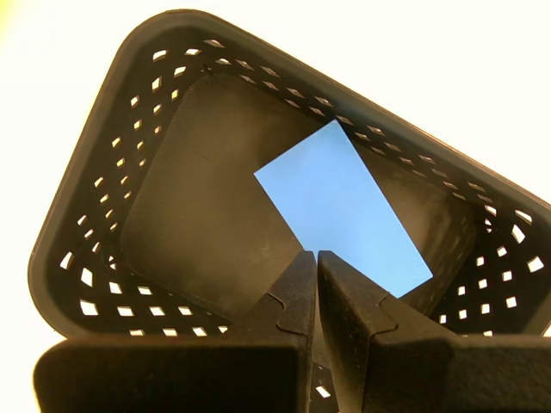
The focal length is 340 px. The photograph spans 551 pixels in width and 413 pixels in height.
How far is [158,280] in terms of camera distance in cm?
22.1

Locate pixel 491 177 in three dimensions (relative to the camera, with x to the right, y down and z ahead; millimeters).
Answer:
(91, -13, 146)

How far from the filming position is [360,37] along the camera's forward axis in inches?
7.76

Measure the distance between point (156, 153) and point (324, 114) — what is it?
104 mm

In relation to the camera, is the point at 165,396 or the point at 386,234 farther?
the point at 386,234

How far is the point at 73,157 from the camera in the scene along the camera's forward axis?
0.464 ft

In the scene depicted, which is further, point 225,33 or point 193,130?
point 193,130

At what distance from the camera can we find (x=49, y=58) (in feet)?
0.653

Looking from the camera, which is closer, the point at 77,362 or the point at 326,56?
the point at 77,362

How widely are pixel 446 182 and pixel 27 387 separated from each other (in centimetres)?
31.8

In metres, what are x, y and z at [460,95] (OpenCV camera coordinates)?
(0.108, -0.069, 0.205)

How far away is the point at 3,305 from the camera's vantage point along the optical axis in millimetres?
231

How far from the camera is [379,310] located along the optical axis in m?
0.066

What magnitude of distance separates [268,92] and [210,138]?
0.145 feet

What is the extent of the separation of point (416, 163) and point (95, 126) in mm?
156

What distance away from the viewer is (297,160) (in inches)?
6.37

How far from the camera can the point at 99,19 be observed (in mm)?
195

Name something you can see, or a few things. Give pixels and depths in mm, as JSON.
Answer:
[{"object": "blue block", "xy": [345, 211], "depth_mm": 165}, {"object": "basket", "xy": [94, 223], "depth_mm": 176}]
